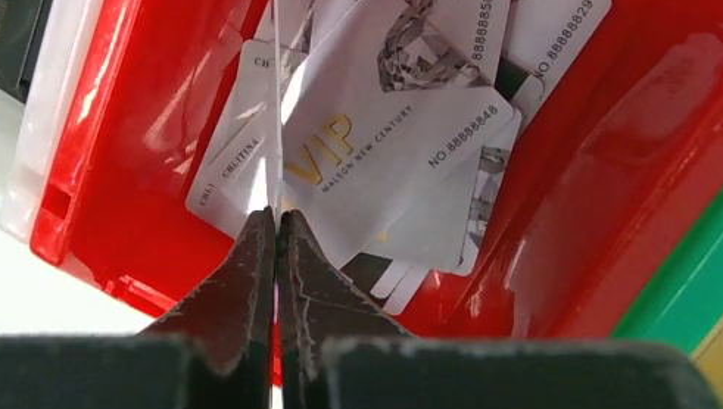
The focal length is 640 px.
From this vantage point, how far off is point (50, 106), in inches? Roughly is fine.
5

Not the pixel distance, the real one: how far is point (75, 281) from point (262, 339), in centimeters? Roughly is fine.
20

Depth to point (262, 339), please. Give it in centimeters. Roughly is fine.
8

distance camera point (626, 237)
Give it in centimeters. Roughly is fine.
12

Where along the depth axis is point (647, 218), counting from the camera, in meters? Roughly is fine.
0.12

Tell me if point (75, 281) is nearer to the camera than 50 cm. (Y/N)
Y

